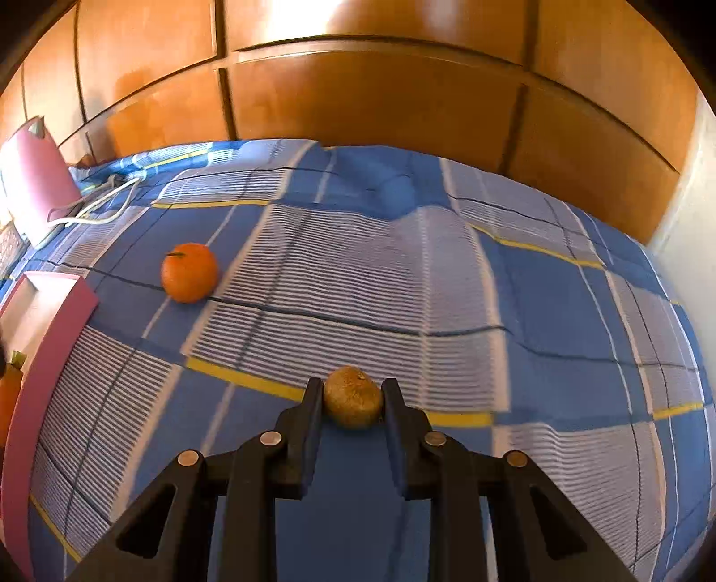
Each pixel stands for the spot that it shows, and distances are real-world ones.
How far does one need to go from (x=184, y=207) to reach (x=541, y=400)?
1.138ft

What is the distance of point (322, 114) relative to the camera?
28.7 centimetres

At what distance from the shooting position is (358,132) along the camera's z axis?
0.991 ft

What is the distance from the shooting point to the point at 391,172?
0.800 ft

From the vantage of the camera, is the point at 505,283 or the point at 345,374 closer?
the point at 345,374

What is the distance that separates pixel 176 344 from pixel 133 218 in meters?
0.213

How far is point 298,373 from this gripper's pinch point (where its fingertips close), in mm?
29

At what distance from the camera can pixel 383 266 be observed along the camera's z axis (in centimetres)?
18.1

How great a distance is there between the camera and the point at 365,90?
0.256 meters

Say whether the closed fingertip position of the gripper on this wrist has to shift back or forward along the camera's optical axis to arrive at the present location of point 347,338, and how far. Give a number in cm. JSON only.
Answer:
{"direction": "forward", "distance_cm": 1.9}

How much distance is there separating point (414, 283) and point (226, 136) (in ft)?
1.199

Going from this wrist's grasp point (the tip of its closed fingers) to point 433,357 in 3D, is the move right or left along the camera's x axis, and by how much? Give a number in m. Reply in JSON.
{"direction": "right", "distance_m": 0.041}

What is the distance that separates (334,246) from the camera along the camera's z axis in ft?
0.633

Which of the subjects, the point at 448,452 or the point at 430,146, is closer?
the point at 448,452

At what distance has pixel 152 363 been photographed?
132 millimetres

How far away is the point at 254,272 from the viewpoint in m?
0.179

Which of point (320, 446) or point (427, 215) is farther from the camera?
point (427, 215)

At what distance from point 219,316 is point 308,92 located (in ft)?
0.997

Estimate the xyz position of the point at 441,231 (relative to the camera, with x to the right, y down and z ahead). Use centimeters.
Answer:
(6.4, -5.8, 18.5)

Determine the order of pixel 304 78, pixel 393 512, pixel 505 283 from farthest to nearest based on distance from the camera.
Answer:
pixel 304 78, pixel 505 283, pixel 393 512

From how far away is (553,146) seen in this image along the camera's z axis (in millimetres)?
247

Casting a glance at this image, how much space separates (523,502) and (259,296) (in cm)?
16.7

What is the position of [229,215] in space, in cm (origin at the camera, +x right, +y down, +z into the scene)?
(-11.1, -8.9, 22.2)

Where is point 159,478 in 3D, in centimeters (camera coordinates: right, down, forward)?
(-5.4, 4.6, 5.2)

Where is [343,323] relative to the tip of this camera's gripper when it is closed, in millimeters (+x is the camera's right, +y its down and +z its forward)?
(-6, -30, 25)

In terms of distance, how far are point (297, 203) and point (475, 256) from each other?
0.504 feet

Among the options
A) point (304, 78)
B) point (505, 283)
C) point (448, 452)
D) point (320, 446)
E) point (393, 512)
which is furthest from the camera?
point (304, 78)
